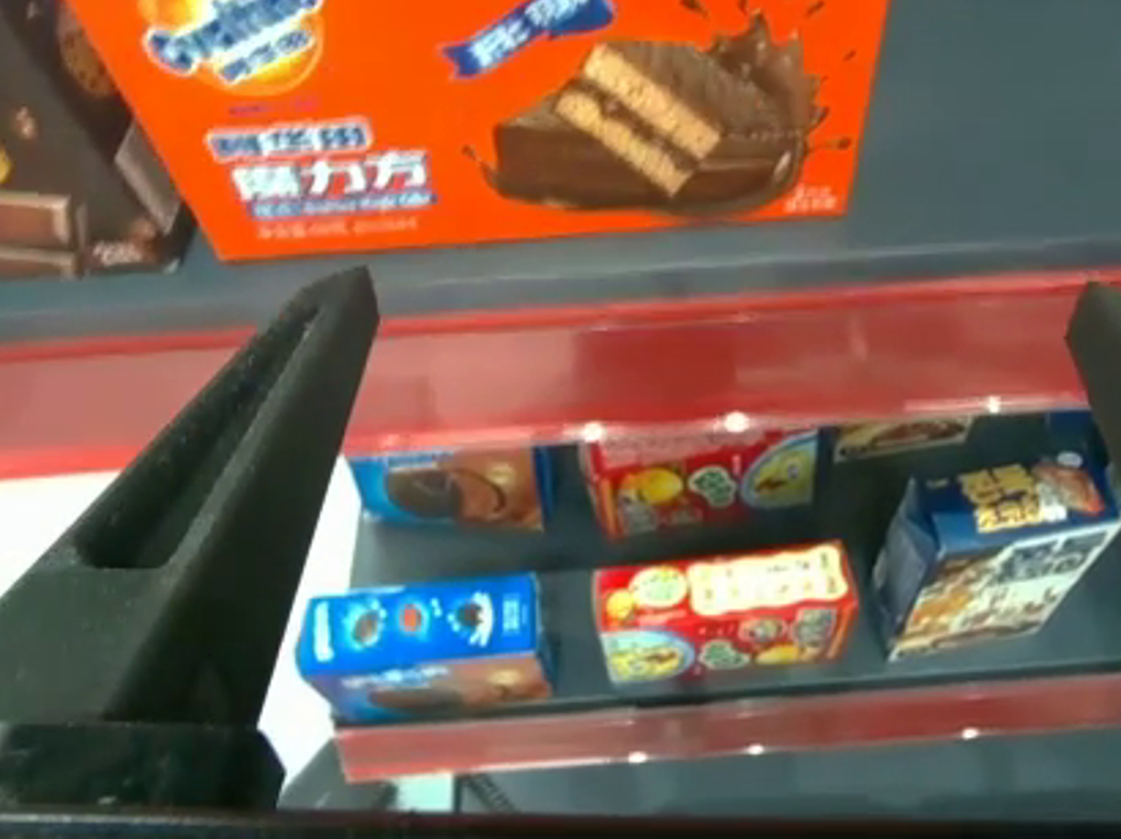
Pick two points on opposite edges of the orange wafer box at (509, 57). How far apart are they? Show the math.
True span ≈ 15.3 cm
Edge pixels: (105, 57), (876, 57)
Span in the image = 876 − 105 = 771 px
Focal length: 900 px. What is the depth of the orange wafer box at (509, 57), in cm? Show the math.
Depth = focal length × true span ÷ span in the image = 900 × 15.3 ÷ 771 = 17.9 cm
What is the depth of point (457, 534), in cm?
57.1
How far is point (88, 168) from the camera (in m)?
0.19
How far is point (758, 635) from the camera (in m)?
0.48
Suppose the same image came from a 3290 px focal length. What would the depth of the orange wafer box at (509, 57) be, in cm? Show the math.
Depth = focal length × true span ÷ span in the image = 3290 × 15.3 ÷ 771 = 65.3 cm
